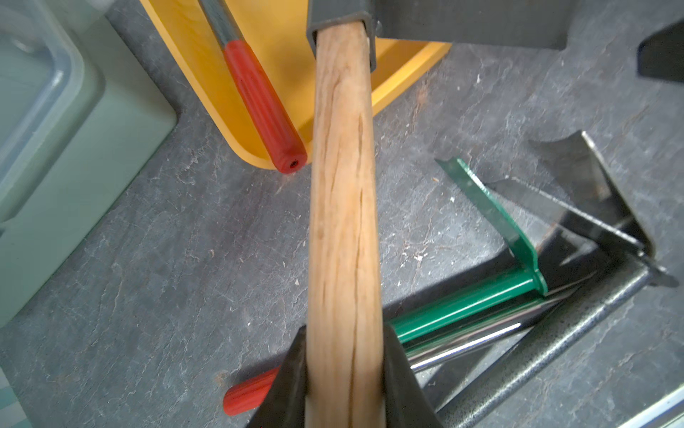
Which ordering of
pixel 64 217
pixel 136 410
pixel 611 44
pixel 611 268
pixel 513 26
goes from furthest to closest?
pixel 136 410 → pixel 64 217 → pixel 611 44 → pixel 611 268 → pixel 513 26

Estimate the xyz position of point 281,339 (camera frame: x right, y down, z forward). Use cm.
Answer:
(-7.2, 14.0, 27.4)

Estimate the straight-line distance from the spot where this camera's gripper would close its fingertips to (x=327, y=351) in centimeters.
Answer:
2.5

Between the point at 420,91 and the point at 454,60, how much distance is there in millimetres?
43

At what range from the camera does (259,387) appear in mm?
256

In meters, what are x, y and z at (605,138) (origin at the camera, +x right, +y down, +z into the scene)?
(0.239, -0.061, 0.218)

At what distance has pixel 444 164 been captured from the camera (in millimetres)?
232

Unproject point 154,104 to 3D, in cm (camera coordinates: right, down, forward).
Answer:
(-20.6, -10.6, 25.9)

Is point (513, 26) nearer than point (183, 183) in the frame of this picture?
Yes

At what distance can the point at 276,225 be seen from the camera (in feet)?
0.903

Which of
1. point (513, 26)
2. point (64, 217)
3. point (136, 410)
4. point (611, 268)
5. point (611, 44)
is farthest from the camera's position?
point (136, 410)

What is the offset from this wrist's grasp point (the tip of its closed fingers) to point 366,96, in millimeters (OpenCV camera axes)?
(9, -94, 3)

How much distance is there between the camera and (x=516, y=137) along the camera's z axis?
0.232 meters

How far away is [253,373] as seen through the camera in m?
0.280

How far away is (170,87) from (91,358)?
35.7 cm

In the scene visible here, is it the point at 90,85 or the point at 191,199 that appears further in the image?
the point at 191,199

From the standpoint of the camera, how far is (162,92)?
0.303 meters

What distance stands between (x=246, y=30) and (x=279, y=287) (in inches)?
11.07

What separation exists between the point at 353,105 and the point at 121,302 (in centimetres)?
40.0

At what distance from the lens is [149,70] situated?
30.7cm

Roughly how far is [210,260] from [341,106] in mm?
273

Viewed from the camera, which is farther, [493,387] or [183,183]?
[183,183]

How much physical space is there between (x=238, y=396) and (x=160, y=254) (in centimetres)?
18.5

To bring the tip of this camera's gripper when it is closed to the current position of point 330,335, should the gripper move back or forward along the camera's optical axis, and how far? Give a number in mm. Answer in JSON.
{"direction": "back", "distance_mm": 22}

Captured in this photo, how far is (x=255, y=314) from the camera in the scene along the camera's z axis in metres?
0.280

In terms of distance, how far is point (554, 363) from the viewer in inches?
8.85

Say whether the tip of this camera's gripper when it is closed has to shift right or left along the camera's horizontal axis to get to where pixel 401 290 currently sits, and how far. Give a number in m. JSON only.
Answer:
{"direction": "right", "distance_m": 0.060}
